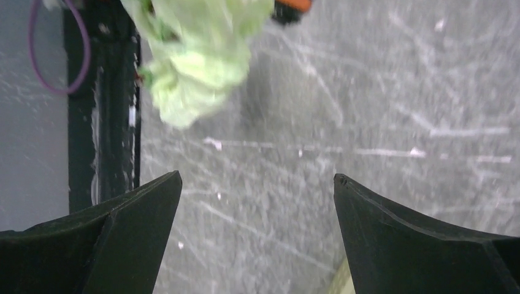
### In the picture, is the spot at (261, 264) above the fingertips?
no

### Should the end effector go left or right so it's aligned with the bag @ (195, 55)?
left

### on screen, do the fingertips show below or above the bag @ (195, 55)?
below

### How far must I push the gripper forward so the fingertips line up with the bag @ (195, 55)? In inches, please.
about 3.5in

